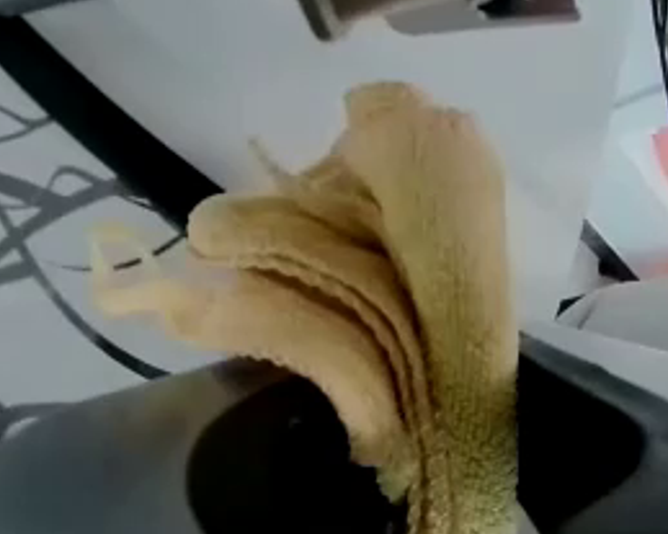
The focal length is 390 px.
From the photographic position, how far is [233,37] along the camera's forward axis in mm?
127

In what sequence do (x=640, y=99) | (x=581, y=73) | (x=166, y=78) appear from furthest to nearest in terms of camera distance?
(x=640, y=99)
(x=581, y=73)
(x=166, y=78)

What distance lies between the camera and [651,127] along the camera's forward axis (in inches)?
32.99

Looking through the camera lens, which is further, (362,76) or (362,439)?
(362,76)

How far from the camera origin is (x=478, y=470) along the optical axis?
84 mm

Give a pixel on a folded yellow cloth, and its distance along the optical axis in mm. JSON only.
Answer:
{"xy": [380, 272], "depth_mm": 81}

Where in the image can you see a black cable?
[661, 11]

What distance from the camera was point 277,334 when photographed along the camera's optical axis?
8.2 centimetres

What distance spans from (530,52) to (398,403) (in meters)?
0.212

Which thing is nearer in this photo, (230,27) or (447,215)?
(447,215)

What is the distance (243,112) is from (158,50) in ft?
0.119

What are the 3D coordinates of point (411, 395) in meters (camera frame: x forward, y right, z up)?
(0.085, 0.015, -0.028)

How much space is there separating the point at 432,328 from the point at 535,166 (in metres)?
0.151

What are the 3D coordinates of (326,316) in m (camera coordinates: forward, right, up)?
(0.083, -0.002, -0.010)

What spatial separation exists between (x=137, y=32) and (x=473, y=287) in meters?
0.131

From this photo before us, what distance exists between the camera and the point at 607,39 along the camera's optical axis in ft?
0.739

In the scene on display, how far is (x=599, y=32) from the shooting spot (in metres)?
0.221

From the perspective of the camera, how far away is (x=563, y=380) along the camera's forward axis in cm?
6.8

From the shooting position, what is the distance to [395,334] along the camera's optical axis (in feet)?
0.268
